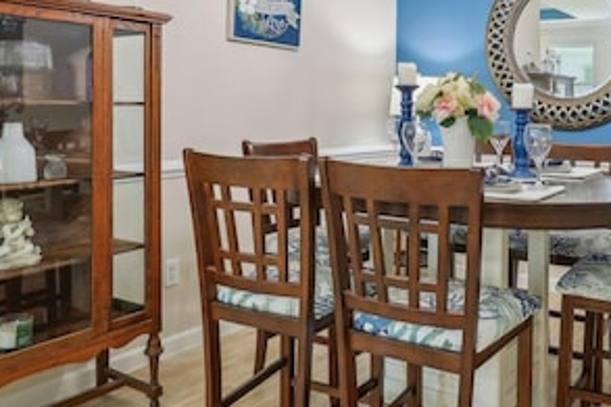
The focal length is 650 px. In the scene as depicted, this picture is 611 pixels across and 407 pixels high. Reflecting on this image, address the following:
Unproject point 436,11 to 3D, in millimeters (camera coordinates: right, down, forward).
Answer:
(882, -1294, 4230)

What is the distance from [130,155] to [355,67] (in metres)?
1.96

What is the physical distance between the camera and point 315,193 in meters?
1.97

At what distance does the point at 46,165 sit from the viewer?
2.36m

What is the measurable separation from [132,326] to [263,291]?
85cm

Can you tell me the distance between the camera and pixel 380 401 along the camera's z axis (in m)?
2.18

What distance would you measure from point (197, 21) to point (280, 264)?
65.7 inches

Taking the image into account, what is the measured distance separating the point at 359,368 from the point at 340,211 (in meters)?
1.34

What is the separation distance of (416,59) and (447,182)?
121 inches

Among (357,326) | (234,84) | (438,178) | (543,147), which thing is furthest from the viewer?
(234,84)

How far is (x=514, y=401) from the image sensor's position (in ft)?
7.08

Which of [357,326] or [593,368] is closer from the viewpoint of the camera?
[357,326]

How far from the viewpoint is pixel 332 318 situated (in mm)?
1969

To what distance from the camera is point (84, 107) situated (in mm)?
2387

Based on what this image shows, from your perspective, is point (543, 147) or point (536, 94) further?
point (536, 94)

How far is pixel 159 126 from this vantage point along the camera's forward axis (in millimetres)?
2552

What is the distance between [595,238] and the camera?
2.54 meters

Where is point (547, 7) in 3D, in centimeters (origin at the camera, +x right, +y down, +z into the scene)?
(150, -121, 377)

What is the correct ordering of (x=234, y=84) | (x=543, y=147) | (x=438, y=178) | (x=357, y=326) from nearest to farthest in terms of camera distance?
(x=438, y=178) < (x=357, y=326) < (x=543, y=147) < (x=234, y=84)

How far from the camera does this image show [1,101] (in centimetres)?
221

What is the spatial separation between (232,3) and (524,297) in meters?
2.11

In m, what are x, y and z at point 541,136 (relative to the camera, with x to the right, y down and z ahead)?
(0.82, -0.23, 2.18)

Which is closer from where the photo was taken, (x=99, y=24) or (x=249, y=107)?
(x=99, y=24)
